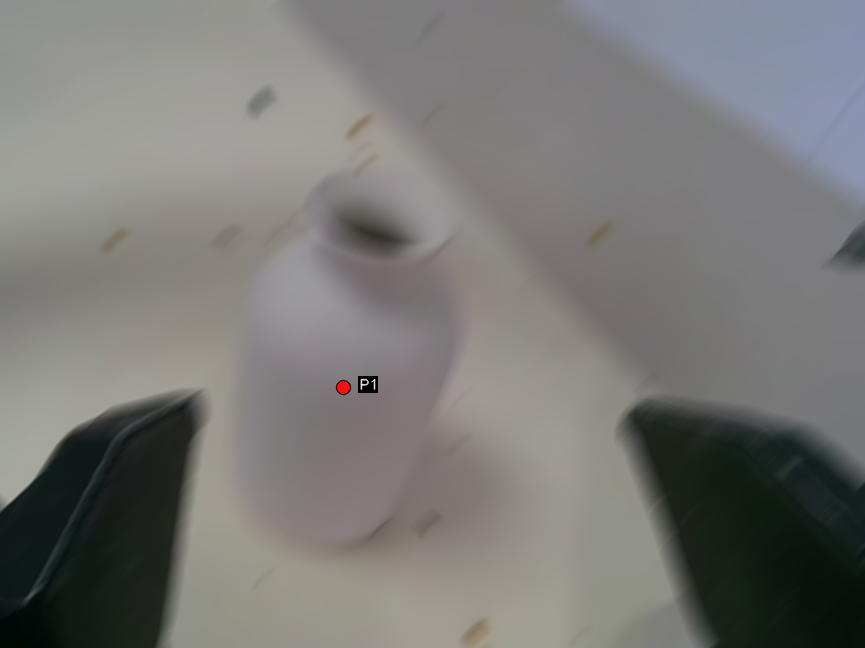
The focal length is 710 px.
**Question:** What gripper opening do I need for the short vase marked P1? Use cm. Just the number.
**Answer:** 7.1

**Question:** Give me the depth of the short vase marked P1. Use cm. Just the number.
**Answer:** 23.0

